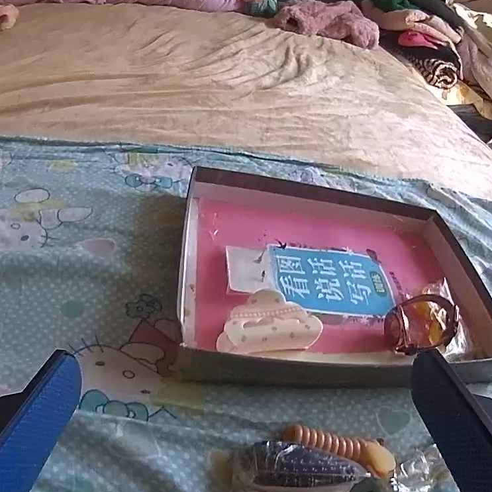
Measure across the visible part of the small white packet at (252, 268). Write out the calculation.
Actual size ~ 3.7 cm
Edge pixels: (226, 270), (267, 267)
Apparent size = sqrt((267 - 226)**2 + (270 - 267)**2) = 41 px
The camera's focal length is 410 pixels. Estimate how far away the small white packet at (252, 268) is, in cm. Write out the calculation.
Depth = focal length * actual size / apparent size = 410 * 3.7 / 41 = 37.0 cm
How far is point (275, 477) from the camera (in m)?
0.214
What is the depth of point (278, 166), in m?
0.521
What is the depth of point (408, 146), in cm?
73.6
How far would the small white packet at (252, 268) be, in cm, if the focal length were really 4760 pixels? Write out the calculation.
Depth = focal length * actual size / apparent size = 4760 * 3.7 / 41 = 429.6 cm
